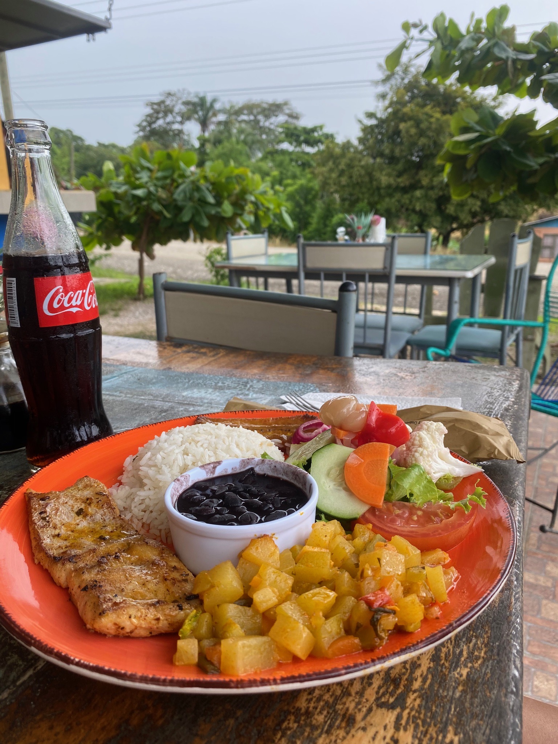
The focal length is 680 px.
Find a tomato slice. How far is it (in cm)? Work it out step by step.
Location: (425, 520)
Opposite edges: (361, 523), (475, 515)
Apparent span = √((475 − 361)² + (523 − 515)²) = 114 px
Actual span ≈ 6.6 cm
Distance = focal length × actual span / apparent span = 680 × 6.6 / 114 = 39.4 cm
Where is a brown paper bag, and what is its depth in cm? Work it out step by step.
Location: (467, 432)
Opposite edges: (403, 408), (521, 453)
Apparent span = √((521 − 403)² + (453 − 408)²) = 126 px
Actual span ≈ 8.7 cm
Distance = focal length × actual span / apparent span = 680 × 8.7 / 126 = 47.0 cm
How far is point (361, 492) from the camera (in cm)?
40.5
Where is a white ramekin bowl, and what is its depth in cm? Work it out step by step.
Location: (236, 536)
Opposite edges: (170, 533), (316, 493)
Apparent span = √((316 − 170)² + (533 − 493)²) = 151 px
Actual span ≈ 8.1 cm
Distance = focal length × actual span / apparent span = 680 × 8.1 / 151 = 36.5 cm
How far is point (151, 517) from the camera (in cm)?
42.1
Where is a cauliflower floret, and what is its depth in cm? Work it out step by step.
Location: (431, 453)
Opposite edges: (407, 441), (481, 472)
Apparent span = √((481 − 407)² + (472 − 441)²) = 80 px
Actual span ≈ 5.1 cm
Distance = focal length × actual span / apparent span = 680 × 5.1 / 80 = 43.3 cm
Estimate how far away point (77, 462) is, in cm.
46.2
